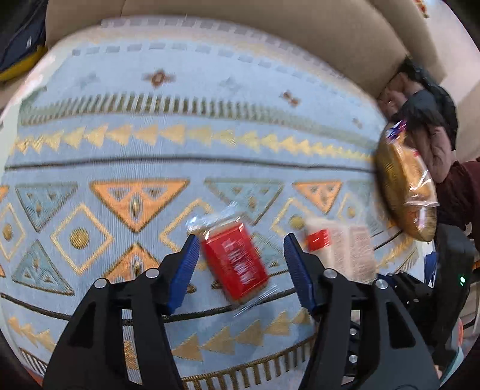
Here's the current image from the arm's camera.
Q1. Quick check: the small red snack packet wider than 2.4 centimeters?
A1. Yes

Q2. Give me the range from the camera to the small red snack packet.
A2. About 13.1 centimeters

